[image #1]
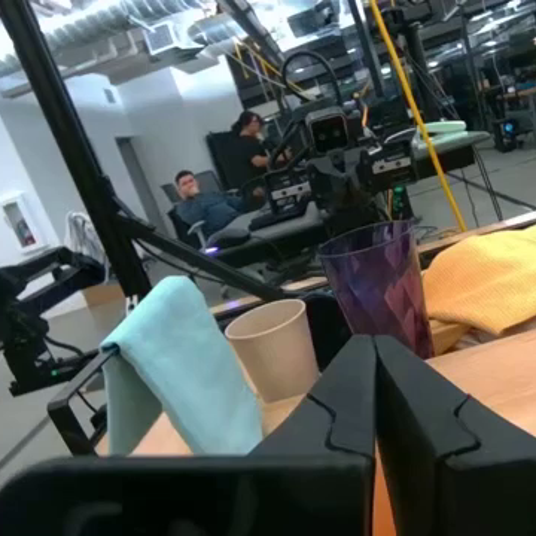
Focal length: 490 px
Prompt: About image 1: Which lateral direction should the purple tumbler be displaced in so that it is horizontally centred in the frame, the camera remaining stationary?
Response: left

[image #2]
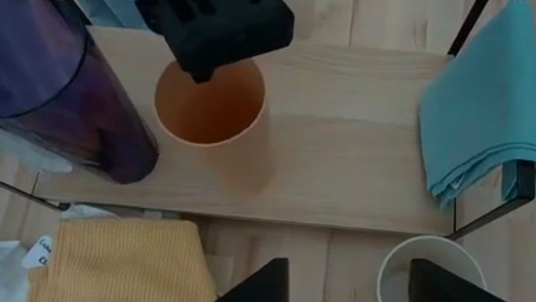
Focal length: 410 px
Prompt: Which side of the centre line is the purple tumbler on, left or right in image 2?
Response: left

